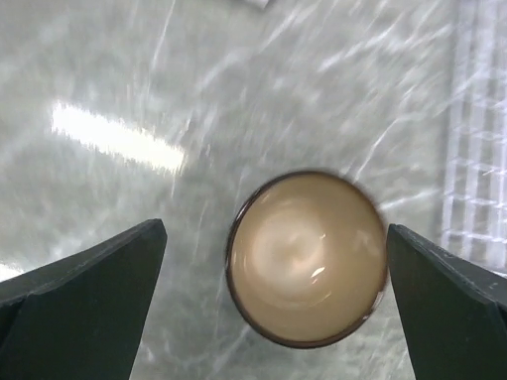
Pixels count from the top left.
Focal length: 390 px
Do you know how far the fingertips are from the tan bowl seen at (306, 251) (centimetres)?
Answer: 15.9
